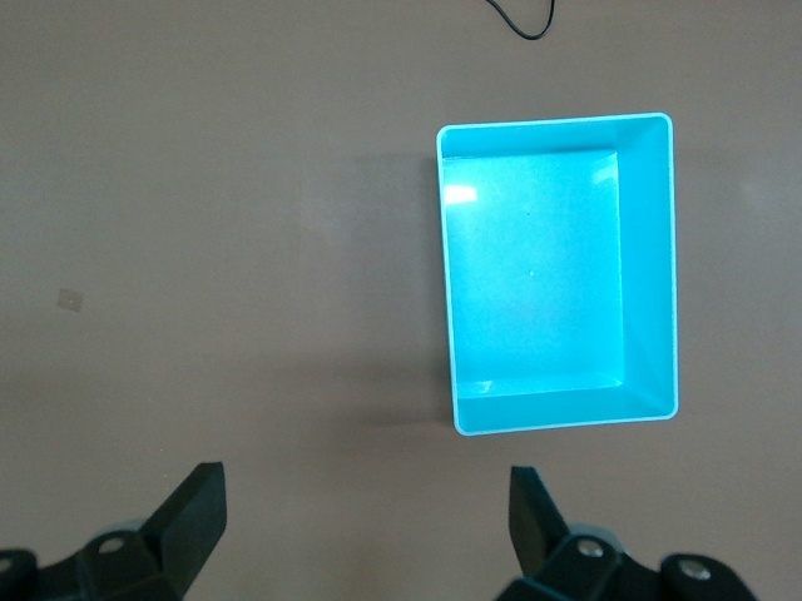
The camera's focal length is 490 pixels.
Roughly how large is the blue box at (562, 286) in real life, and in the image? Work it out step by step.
Real span ~ 32.7 cm
Edges: (553, 120), (571, 424)
Apparent span = sqrt((571 - 553)**2 + (424 - 120)**2) = 305 px
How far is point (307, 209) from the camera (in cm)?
58.7
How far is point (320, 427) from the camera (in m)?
0.608
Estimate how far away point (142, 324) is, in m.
0.593
